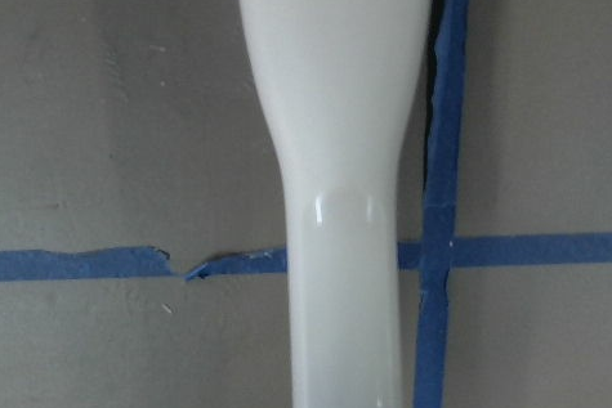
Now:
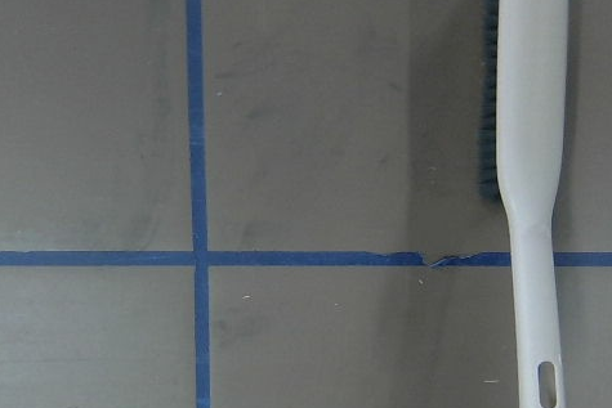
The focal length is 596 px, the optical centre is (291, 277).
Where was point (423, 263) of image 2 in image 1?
[168, 270]
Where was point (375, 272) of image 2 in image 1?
[65, 292]
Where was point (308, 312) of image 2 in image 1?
out of view
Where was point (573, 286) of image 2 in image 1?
[506, 310]
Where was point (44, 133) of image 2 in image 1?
out of view
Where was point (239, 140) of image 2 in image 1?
out of view
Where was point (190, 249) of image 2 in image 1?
out of view
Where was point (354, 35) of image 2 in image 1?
out of view
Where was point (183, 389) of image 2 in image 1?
out of view
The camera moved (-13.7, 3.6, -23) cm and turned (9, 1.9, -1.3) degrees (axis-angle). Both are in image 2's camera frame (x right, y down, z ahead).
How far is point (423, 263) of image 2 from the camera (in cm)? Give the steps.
Match in image 1: (168, 270)
Lens distortion: small
Without the rotation = (168, 270) rotated by (-9, -1.9, 1.3) degrees = (145, 361)
Disparity in x = 145 - 423 = -278 px
Pixels from centre = 145 - 291 = -146 px
Depth = (focal length * move right - pixels from centre * move ahead) / disparity = (596 * (-13.7) - (-146) * (-23)) / (-278) = (-8165.2 - 3358) / (-278) = -11523.2 / (-278) = 41.5 cm
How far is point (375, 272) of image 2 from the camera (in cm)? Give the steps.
Match in image 1: (65, 292)
Lens distortion: small
Without the rotation = (65, 292) rotated by (-9, -1.9, 1.3) degrees = (37, 382)
Disparity in x = 37 - 375 = -338 px
Pixels from centre = 37 - 291 = -254 px
Depth = (focal length * move right - pixels from centre * move ahead) / disparity = (596 * (-13.7) - (-254) * (-23)) / (-338) = (-8165.2 - 5842) / (-338) = -14007.2 / (-338) = 41.4 cm
